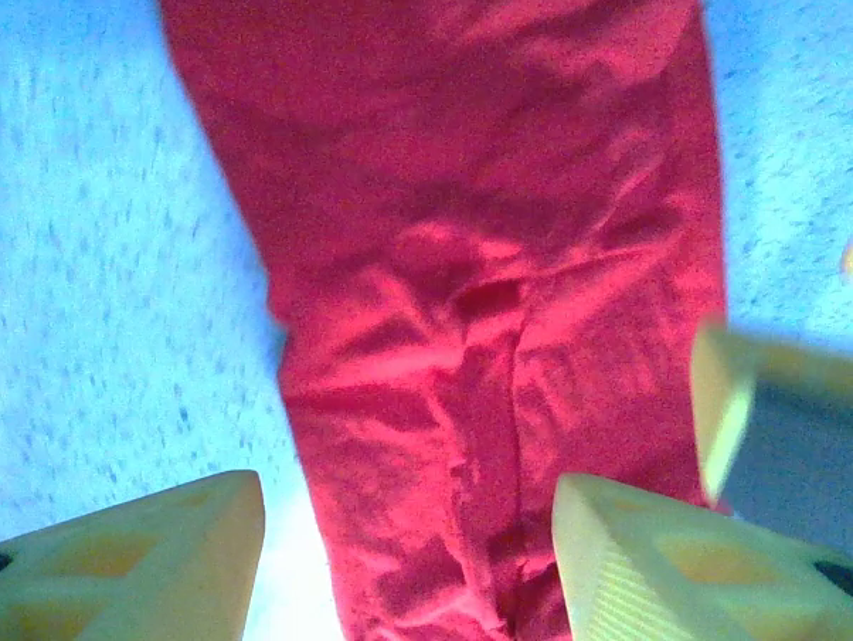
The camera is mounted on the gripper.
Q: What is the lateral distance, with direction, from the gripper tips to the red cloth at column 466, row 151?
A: right by 2.7 cm
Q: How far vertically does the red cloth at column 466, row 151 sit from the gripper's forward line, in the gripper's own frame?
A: up by 1.7 cm
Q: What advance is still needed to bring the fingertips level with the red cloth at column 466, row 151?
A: 19.9 cm
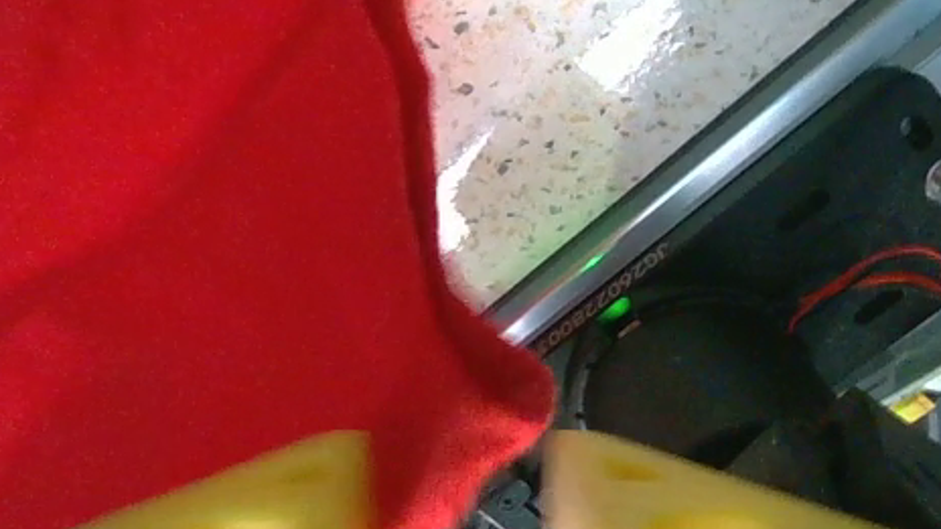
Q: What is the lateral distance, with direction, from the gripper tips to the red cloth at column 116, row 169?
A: left by 8.5 cm
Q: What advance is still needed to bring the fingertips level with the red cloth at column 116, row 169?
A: 10.9 cm
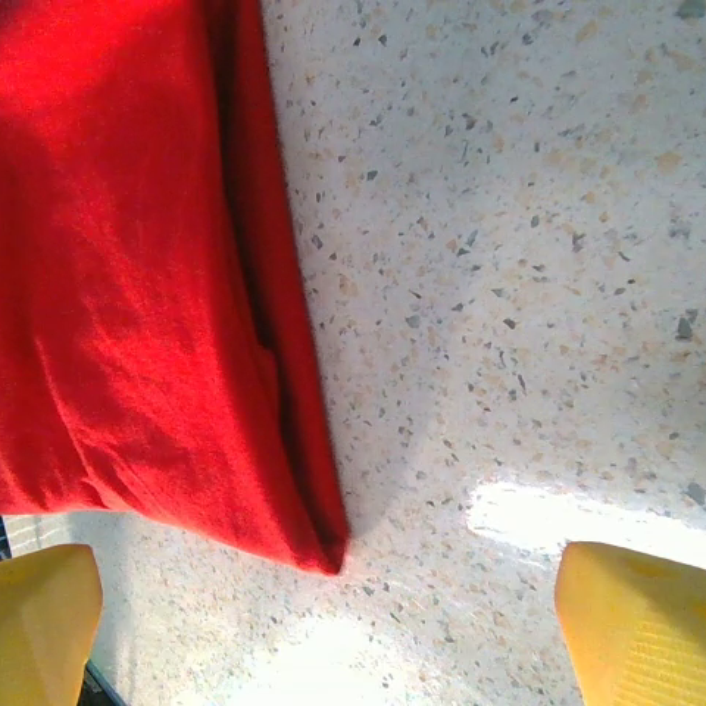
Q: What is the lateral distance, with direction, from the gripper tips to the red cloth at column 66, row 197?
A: left by 10.1 cm
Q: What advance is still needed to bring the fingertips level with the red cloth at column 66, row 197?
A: 16.2 cm
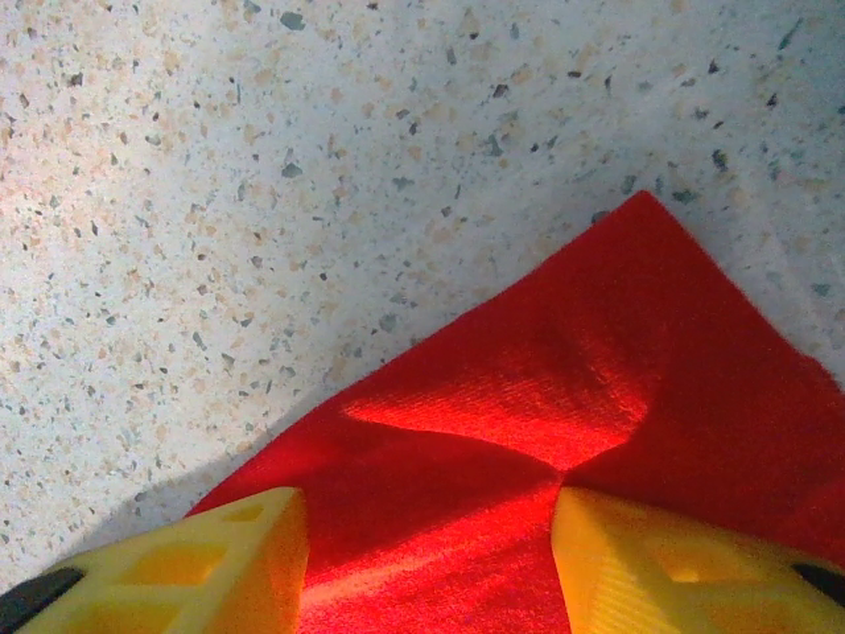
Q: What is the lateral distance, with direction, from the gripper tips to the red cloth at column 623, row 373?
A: right by 2.9 cm
